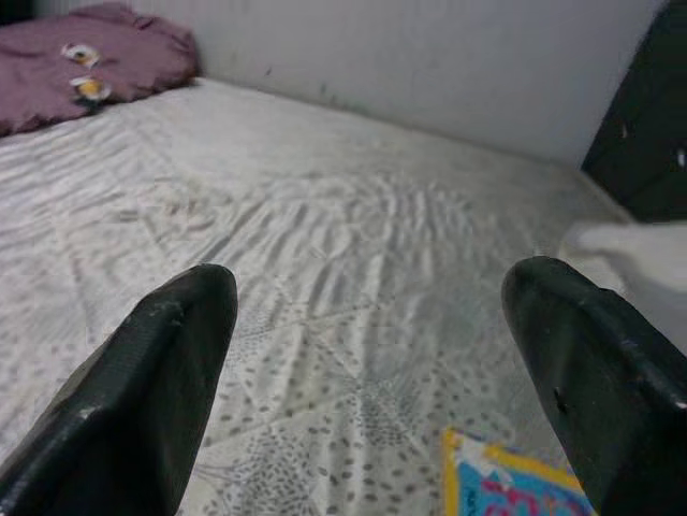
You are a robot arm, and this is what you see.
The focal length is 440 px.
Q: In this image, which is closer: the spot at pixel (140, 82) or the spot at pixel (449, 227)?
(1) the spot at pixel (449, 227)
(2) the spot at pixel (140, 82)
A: (1)
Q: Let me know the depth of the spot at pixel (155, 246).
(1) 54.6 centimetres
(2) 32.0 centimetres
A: (1)
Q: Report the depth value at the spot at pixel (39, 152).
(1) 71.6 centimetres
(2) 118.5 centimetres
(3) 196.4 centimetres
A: (1)
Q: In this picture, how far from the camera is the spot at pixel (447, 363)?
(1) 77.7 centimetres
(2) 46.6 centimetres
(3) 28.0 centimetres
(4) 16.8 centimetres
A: (2)
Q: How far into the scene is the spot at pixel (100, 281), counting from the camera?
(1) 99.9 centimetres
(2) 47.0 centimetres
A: (2)
